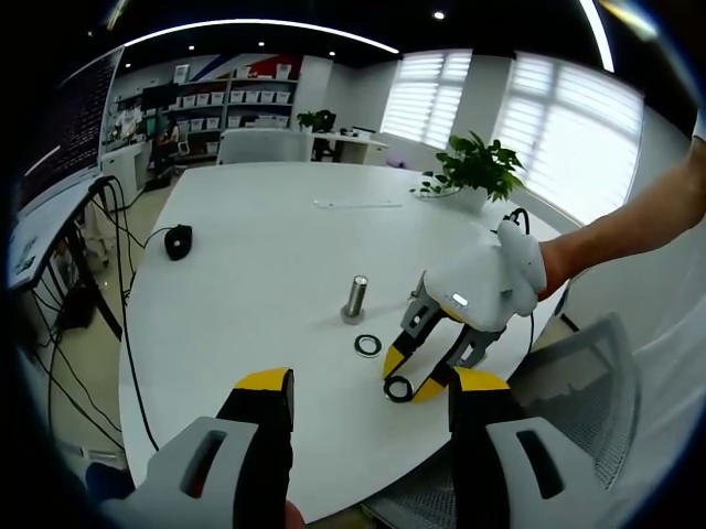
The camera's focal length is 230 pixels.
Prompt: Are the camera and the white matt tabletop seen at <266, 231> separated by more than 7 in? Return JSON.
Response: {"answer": true}

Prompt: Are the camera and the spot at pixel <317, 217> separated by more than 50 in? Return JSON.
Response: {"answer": false}

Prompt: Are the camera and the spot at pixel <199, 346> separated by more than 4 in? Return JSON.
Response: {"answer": true}

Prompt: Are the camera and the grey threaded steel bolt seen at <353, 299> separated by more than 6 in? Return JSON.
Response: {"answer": true}

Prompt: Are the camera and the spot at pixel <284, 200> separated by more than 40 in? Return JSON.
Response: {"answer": false}

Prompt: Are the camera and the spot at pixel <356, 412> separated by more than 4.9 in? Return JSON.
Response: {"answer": true}

